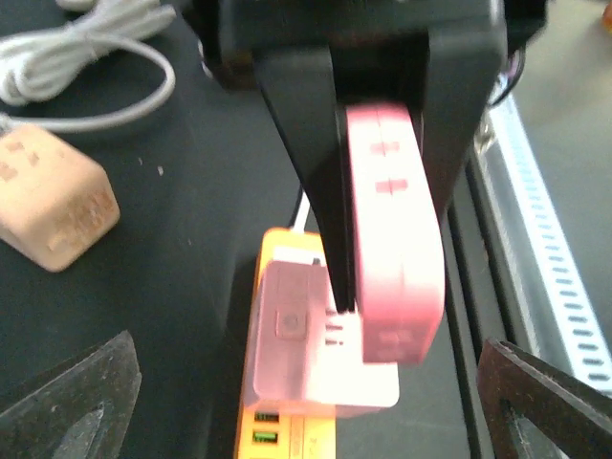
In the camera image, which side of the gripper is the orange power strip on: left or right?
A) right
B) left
B

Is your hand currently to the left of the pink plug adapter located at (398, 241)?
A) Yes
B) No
A

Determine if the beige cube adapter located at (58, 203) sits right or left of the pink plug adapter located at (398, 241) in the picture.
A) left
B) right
A

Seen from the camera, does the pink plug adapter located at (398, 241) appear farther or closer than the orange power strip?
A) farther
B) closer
B

